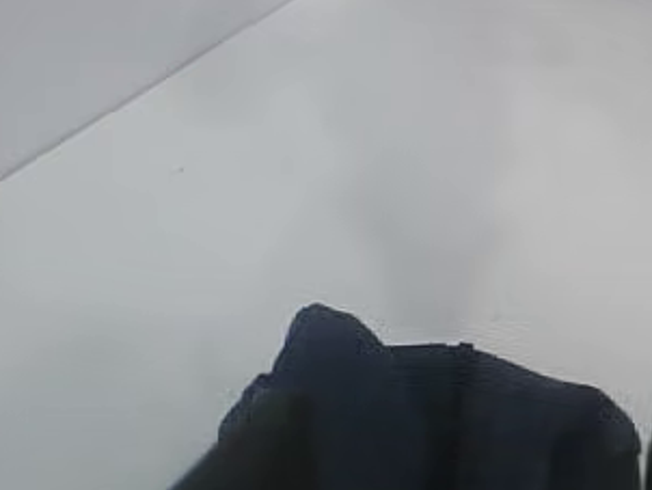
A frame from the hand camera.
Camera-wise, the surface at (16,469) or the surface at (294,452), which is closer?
The surface at (294,452).

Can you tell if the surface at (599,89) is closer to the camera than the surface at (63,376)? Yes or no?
No.

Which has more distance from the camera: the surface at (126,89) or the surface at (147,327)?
The surface at (126,89).

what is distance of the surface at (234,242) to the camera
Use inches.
About 18.3 inches.

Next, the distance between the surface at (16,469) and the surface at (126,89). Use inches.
About 7.6 inches.

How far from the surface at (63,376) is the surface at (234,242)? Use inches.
About 3.4 inches.

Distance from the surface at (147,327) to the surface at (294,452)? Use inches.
About 13.4 inches.

